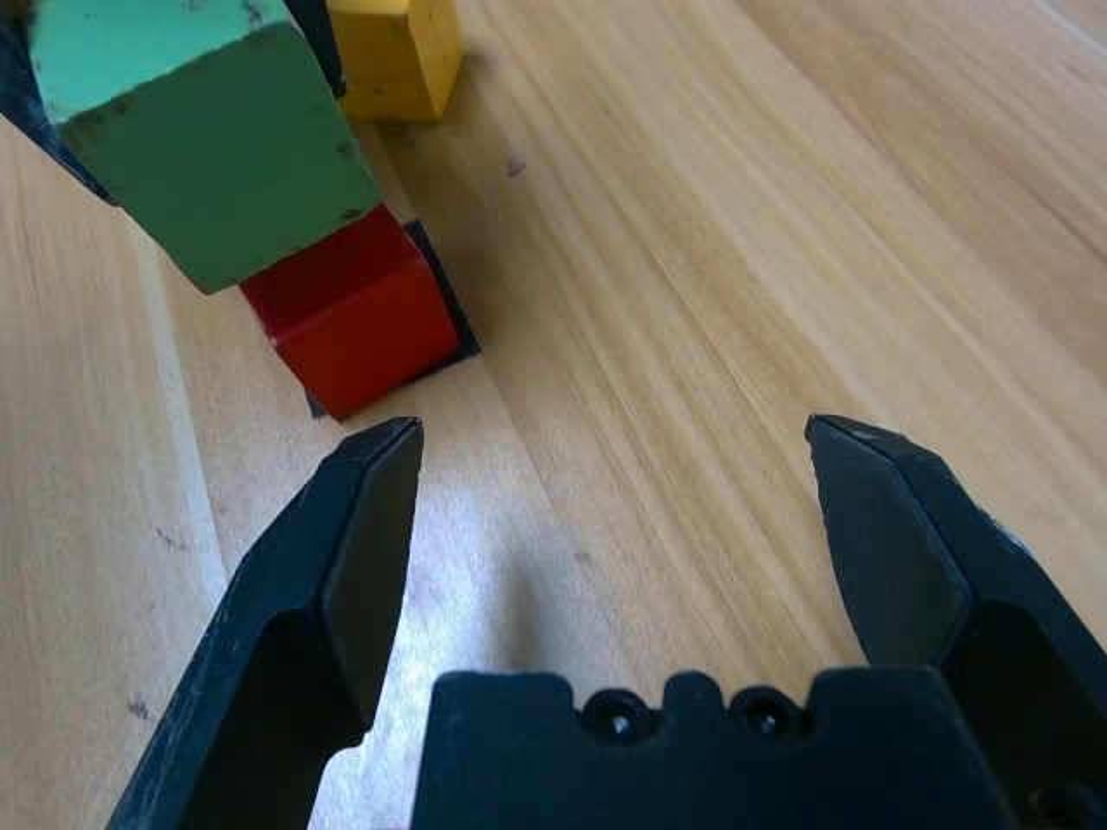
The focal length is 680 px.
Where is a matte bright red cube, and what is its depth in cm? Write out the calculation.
Location: (358, 312)
Opposite edges: (281, 357), (431, 271)
Size in pixels = √((431 − 281)² + (357 − 271)²) = 173 px
Real size ≈ 4.0 cm
Depth = focal length × real size ÷ size in pixels = 680 × 4.0 ÷ 173 = 15.7 cm
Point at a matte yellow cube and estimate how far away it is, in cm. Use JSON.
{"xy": [393, 54], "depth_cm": 21.6}
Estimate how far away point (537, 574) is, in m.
0.16
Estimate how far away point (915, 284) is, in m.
0.19
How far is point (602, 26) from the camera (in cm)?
25.6
